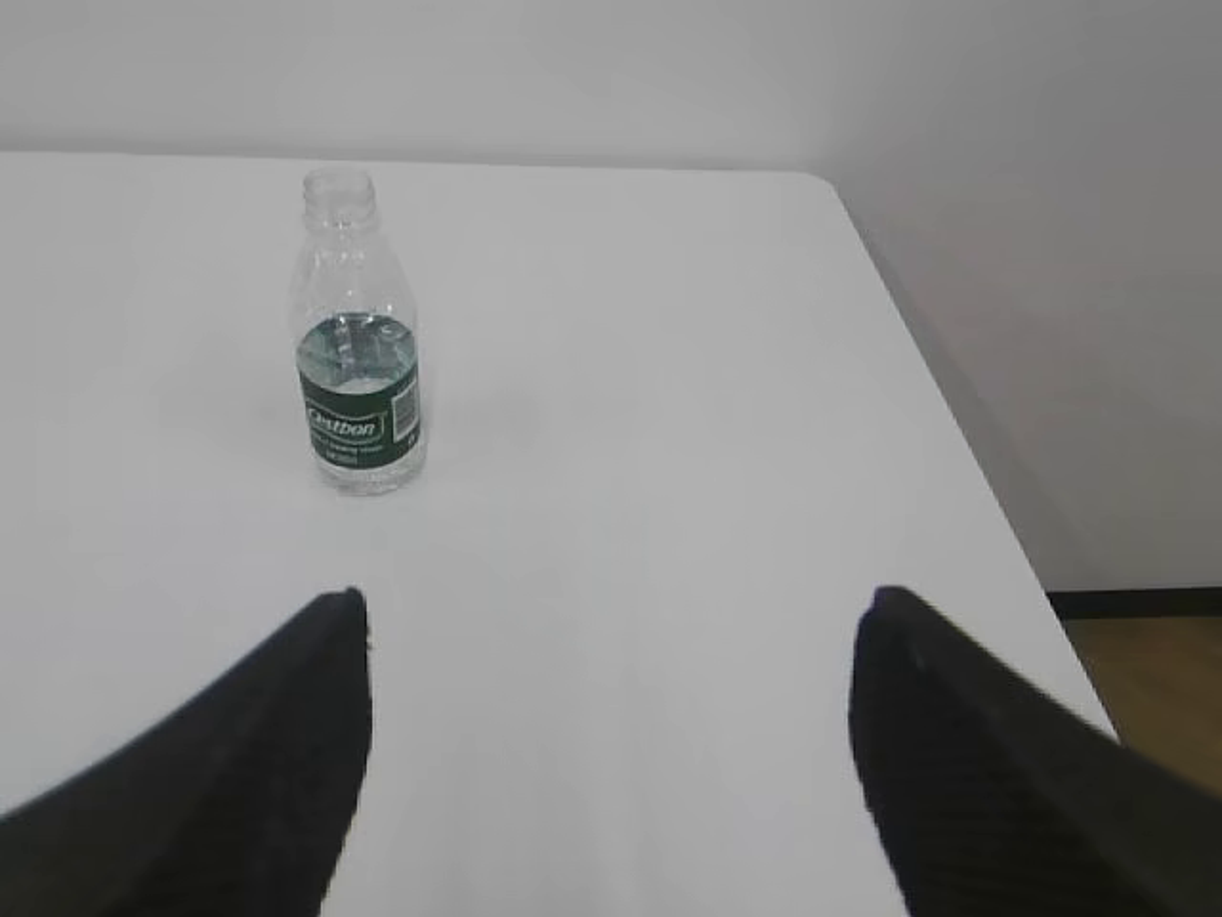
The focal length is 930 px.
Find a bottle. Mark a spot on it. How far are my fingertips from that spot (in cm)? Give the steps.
Where the fingertips would meet: pixel (606, 621), depth ≈ 12.1 cm
Bottle: pixel (350, 300), depth ≈ 41.7 cm
Ahead = object depth - fingertip depth = 41.7 - 12.1 = 29.6 cm
Right of the fingertips ≈ -11.7 cm
Down from the fingertips ≈ -8.0 cm
Straight-line distance = √(ahead² + right² + down²) = √(29.6² + (-11.7)² + (-8.0)²) = 32.8 cm
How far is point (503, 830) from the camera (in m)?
0.358
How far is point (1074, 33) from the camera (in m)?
0.718
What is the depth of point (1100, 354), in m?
0.956
